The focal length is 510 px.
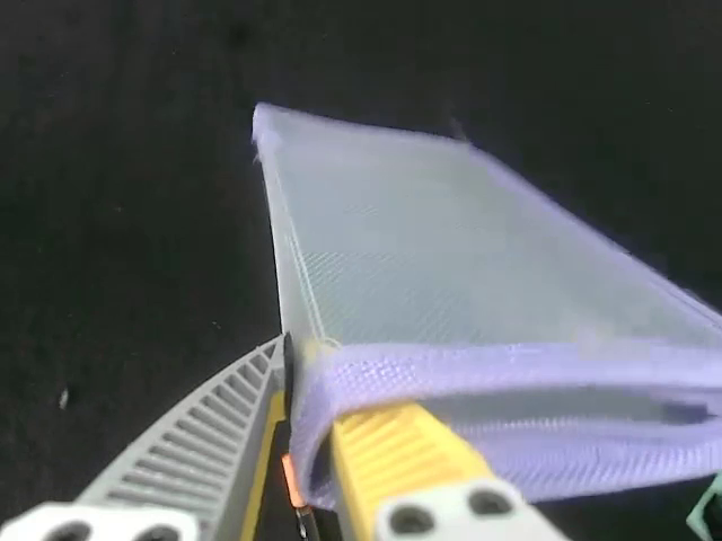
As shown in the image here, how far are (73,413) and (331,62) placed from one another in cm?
23.0

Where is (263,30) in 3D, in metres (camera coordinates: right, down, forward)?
(-0.045, -0.125, 0.277)

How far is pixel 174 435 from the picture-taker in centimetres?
9.4

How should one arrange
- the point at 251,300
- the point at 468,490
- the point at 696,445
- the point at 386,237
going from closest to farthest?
the point at 468,490 < the point at 696,445 < the point at 386,237 < the point at 251,300

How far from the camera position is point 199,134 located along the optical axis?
0.274 m

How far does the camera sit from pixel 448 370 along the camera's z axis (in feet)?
0.368

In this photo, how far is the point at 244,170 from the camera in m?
0.277

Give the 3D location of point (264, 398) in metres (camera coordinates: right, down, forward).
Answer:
(-0.018, 0.029, 0.109)

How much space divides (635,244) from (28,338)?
0.341 meters

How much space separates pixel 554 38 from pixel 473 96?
59mm

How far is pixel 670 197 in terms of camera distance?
30.8 cm

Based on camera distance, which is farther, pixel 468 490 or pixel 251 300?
pixel 251 300

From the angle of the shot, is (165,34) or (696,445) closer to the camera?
(696,445)

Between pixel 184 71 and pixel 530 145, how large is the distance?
0.196 m

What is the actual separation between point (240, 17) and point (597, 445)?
25.9 cm

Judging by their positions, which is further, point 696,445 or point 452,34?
point 452,34

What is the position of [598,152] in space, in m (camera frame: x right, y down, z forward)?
(0.147, -0.065, 0.301)

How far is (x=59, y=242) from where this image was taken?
26.5cm

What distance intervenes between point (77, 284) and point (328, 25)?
192 mm

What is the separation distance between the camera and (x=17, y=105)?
0.262 meters

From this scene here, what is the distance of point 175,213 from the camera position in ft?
0.895

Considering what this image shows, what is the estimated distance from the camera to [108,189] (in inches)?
10.56

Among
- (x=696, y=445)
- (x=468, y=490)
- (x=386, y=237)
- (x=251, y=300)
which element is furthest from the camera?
(x=251, y=300)
